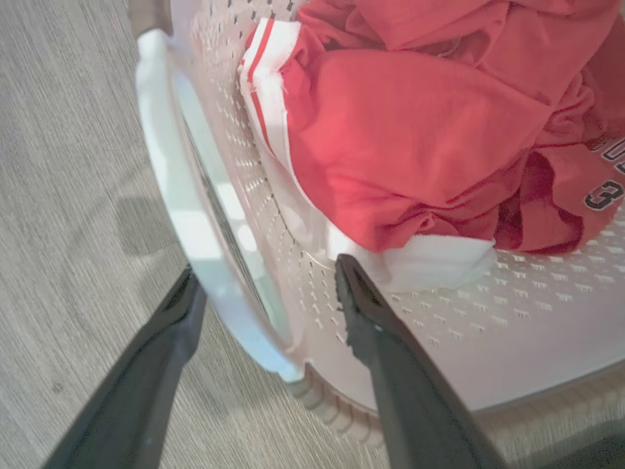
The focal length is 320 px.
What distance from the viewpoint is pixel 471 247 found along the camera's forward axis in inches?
8.03

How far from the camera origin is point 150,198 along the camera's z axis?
0.823 feet

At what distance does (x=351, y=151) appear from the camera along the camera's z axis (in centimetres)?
18.6

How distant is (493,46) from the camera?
0.588ft

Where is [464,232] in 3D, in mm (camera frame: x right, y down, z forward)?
(100, -1, 220)

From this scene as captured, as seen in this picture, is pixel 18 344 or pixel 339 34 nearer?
pixel 339 34

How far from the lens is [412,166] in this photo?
19.2 cm

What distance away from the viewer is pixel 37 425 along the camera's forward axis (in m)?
0.28

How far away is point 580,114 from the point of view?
0.727 ft

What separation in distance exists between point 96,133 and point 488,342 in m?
0.30

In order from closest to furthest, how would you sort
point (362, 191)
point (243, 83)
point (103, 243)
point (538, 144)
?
point (243, 83) → point (362, 191) → point (538, 144) → point (103, 243)

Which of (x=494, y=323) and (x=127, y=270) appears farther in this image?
(x=127, y=270)

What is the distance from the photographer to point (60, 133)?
0.754ft

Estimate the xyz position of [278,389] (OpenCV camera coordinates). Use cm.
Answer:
(-3.3, 14.9, 30.7)

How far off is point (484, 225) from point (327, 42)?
0.16m

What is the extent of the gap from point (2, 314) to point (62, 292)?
0.06 meters

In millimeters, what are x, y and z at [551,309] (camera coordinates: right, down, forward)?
(126, 40, 178)

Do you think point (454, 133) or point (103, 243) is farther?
point (103, 243)

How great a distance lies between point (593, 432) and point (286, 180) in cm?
42.6

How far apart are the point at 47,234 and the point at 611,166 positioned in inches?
16.76

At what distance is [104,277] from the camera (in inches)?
10.27

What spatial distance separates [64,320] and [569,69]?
41.4 centimetres

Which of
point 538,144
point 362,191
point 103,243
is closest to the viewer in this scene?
point 362,191
